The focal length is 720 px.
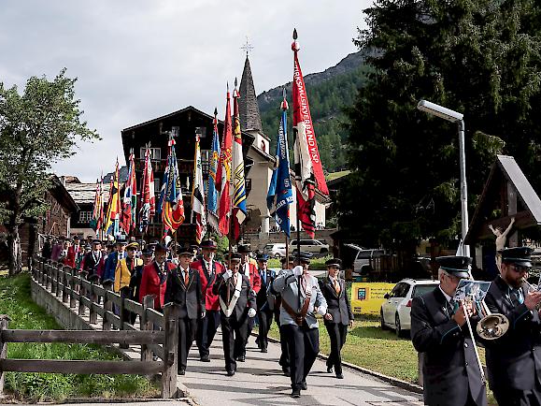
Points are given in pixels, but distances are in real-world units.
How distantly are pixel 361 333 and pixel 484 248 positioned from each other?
1532cm

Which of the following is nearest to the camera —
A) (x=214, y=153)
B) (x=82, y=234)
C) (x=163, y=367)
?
(x=163, y=367)

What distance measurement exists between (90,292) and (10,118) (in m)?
25.6

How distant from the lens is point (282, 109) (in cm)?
1406

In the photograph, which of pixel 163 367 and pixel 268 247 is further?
pixel 268 247

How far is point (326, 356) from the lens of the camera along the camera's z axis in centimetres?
1446

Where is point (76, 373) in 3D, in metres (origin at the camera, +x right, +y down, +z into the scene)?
(-2.46, 2.15, 9.19)

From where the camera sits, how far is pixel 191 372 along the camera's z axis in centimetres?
1186

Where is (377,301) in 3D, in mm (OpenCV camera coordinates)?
(3379, 3100, 22718)

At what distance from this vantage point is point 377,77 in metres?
32.0

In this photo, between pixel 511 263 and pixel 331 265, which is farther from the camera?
pixel 331 265

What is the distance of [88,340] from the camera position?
9192 mm

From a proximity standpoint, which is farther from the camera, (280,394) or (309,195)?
(309,195)

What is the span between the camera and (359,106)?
3180 centimetres

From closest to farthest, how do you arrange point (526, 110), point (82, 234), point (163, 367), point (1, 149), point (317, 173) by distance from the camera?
point (163, 367) → point (317, 173) → point (526, 110) → point (1, 149) → point (82, 234)

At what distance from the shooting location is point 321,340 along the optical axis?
55.8 feet

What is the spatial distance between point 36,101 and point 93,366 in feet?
106

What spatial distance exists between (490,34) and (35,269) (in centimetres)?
2130

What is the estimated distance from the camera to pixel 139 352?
11924 millimetres

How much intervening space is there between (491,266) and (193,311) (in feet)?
87.3

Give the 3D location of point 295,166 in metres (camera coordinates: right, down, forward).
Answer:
(0.45, -0.64, 12.96)

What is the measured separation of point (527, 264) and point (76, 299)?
561 inches

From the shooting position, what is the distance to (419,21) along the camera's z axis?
32248 millimetres
